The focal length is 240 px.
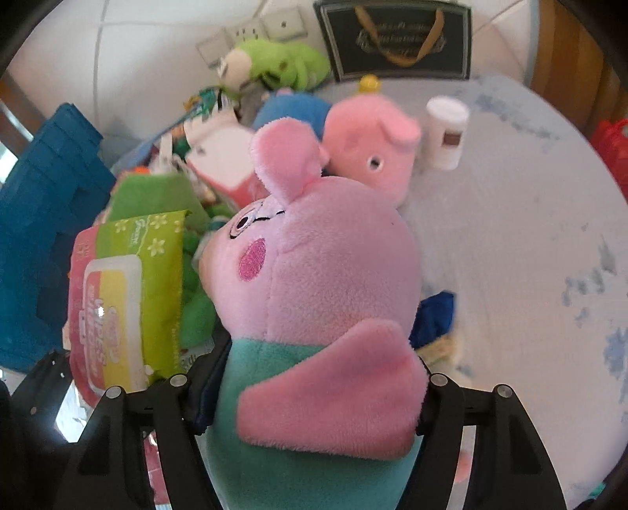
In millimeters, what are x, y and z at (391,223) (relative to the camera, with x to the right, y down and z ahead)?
(29, -16, 80)

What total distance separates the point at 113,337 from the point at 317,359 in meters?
0.129

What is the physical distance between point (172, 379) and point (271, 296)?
0.163 feet

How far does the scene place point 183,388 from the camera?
6.8cm

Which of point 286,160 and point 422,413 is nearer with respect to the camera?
point 422,413

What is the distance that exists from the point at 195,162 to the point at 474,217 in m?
0.259

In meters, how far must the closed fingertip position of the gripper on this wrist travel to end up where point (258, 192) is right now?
0.094

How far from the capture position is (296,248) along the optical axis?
3.05 inches

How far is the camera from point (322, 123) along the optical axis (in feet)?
0.633

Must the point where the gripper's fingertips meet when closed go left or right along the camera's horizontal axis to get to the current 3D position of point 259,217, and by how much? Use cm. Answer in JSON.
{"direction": "left", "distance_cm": 2.3}

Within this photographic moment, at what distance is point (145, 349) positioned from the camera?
11.0 cm

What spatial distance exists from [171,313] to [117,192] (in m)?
0.147

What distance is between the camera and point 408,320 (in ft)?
0.245

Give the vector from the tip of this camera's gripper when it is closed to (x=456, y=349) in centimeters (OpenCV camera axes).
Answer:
(10.2, 2.0, 1.2)

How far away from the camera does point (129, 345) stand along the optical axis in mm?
107

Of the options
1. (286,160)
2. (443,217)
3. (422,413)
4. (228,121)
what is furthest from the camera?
(228,121)

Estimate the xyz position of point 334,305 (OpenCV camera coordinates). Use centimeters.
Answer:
(0.7, 1.1, 7.0)

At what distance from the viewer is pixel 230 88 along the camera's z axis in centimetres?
28.3

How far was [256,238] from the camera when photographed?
9.3 cm

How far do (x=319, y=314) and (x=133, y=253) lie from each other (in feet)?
0.402

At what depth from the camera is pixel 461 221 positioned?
0.662 feet

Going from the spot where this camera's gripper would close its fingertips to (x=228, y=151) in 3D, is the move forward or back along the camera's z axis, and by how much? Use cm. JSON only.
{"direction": "forward", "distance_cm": 2.4}

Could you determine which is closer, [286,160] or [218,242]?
[286,160]

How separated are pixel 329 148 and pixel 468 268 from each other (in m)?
0.164

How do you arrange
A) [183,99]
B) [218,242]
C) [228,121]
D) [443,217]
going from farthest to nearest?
[183,99], [228,121], [443,217], [218,242]

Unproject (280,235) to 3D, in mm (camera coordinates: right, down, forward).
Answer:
(-10, -11, 83)

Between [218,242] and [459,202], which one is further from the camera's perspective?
[459,202]
